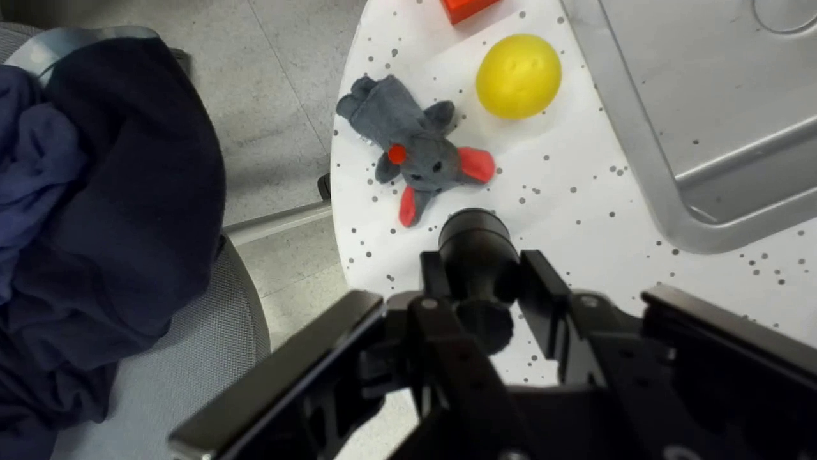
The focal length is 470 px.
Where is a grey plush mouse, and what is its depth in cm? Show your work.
Location: (381, 110)
Endpoints: (382, 80), (446, 189)
Size in pixels = √((446 - 382)² + (189 - 80)²) = 126 px
Physical size ≈ 6.0 cm
Distance from the camera = focal length × physical size / size in pixels = 470 × 6.0 / 126 = 22.4 cm
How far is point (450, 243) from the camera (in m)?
0.180
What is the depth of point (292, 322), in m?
0.929
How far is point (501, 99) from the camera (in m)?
0.189
